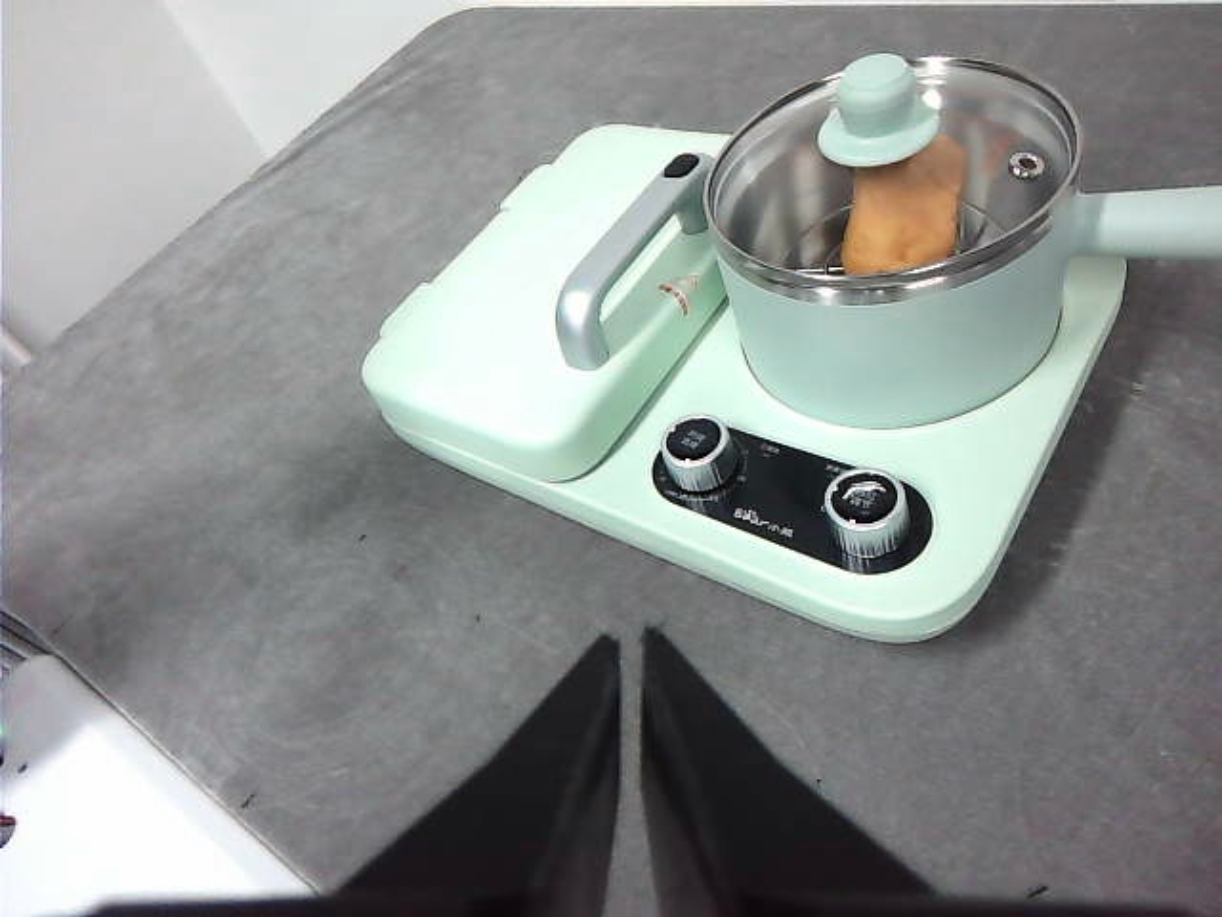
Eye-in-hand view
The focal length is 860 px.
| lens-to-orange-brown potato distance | 37.0 cm |
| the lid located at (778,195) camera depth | 41.4 cm |
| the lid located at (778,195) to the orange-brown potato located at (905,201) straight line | 6.6 cm |
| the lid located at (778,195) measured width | 10.1 cm |
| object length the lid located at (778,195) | 15.3 cm |
